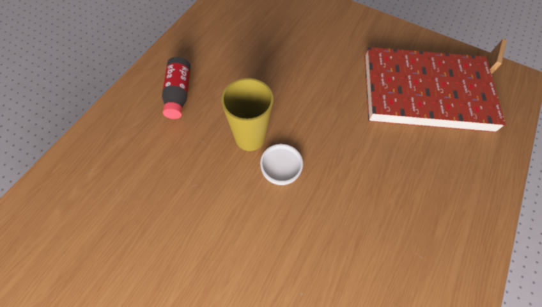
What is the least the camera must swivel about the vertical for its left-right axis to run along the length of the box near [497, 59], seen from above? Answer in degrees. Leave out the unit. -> 63
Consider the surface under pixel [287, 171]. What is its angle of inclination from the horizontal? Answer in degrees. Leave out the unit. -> 0
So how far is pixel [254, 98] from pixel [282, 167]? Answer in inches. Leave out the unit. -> 4.8
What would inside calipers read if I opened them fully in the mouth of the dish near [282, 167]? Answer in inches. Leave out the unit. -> 2.5
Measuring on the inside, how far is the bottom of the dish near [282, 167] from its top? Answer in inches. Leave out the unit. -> 0.4
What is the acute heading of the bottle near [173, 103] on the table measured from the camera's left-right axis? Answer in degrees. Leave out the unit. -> 89
